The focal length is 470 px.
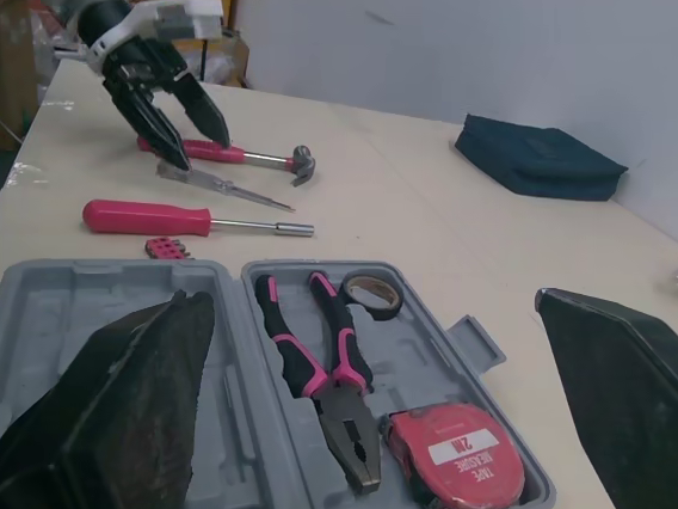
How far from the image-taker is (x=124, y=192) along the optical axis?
1.310ft

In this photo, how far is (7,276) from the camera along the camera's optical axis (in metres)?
0.260

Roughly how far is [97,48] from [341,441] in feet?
1.160

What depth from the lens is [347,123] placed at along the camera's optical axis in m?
0.722

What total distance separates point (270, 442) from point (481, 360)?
148mm

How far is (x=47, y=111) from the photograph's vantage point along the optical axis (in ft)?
1.612

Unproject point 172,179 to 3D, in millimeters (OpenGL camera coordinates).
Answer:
(-151, 67, -435)

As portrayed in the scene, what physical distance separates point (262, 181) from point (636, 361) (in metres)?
0.438

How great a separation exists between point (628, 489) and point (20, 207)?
1.327 ft

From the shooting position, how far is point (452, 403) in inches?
10.53

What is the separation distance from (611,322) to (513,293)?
1.181 feet

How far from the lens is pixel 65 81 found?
0.573 metres

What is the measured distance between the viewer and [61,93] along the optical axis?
54.3cm

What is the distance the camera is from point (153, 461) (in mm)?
67

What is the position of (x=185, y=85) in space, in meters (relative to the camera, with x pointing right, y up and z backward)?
(-0.139, 0.153, -0.434)

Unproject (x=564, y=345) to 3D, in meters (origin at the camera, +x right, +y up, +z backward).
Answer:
(0.043, -0.017, -0.090)

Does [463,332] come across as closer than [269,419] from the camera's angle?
No

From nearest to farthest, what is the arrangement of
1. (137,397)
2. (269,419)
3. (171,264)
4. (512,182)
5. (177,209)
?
(137,397), (269,419), (171,264), (177,209), (512,182)

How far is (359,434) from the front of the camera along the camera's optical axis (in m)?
0.238

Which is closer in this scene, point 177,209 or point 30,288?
point 30,288

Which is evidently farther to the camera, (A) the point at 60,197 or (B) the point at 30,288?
(A) the point at 60,197

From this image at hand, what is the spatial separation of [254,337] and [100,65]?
0.276m

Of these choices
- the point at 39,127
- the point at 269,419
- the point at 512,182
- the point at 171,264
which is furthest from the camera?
the point at 512,182
